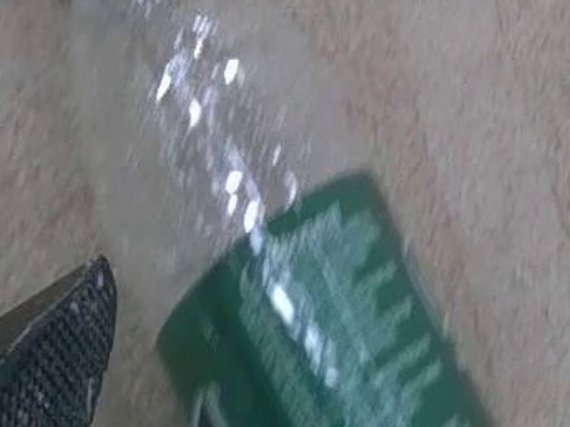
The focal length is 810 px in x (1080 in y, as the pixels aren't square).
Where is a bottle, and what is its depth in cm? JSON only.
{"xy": [338, 414], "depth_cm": 15.4}
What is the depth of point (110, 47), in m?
0.18
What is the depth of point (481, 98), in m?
0.27
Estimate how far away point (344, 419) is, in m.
0.15
